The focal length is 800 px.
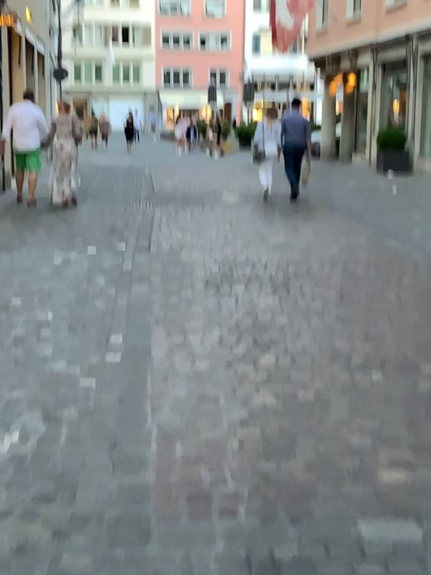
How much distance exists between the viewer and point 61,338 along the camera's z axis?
4.73m

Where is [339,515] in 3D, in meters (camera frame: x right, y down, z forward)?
(0.41, 0.75, 2.77)

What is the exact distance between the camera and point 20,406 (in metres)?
3.73

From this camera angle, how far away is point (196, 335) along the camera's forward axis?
453cm

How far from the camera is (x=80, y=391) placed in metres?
3.95

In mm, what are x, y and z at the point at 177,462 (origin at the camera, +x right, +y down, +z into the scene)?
(-146, 664, 3132)

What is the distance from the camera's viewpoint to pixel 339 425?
3.42m

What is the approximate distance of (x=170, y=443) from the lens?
3.27 meters

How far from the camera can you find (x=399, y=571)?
241 centimetres

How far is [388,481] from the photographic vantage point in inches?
119

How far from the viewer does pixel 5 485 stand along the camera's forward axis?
9.62 feet

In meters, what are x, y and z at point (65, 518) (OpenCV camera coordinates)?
(-0.50, 0.77, 2.73)
